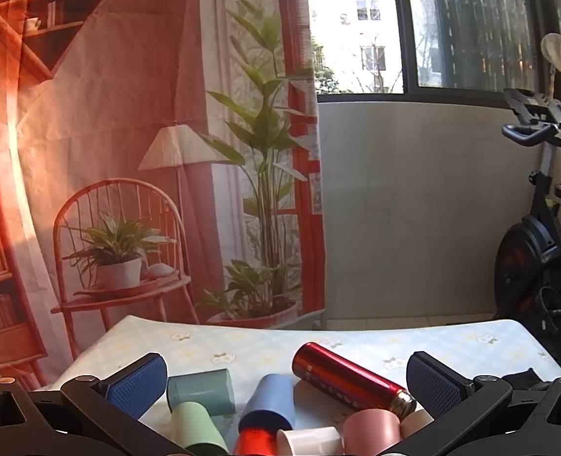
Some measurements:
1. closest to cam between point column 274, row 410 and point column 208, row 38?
Point column 274, row 410
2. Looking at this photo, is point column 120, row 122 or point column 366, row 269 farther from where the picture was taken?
Point column 366, row 269
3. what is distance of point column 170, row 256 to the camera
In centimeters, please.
114.7 cm
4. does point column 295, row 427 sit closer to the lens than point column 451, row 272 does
Yes
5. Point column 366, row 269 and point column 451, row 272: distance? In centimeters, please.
41.7 cm
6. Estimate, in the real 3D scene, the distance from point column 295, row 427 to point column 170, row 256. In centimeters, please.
80.2 cm
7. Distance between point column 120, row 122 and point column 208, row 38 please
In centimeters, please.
38.0 cm
